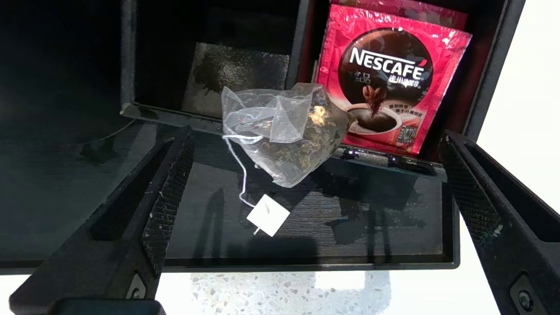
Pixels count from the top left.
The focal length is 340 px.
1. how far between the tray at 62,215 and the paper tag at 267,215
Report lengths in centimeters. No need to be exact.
14 centimeters.
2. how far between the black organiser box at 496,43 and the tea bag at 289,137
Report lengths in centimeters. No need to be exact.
9 centimeters.
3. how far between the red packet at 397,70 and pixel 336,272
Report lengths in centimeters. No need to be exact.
14 centimeters.
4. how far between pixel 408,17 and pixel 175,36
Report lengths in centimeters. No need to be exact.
12 centimeters.
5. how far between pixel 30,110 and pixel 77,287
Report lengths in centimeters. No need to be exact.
13 centimeters.
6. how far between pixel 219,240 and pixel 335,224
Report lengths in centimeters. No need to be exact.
8 centimeters.
